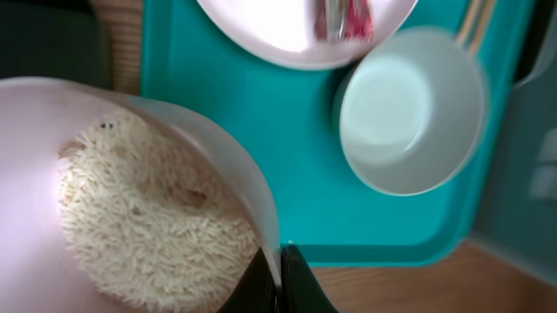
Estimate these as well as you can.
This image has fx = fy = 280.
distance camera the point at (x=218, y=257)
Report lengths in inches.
4.8
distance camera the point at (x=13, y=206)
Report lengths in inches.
4.3
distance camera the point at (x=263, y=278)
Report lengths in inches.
2.7
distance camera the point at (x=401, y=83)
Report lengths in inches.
9.4
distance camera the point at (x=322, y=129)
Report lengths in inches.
9.5
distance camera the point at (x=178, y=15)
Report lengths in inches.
7.9
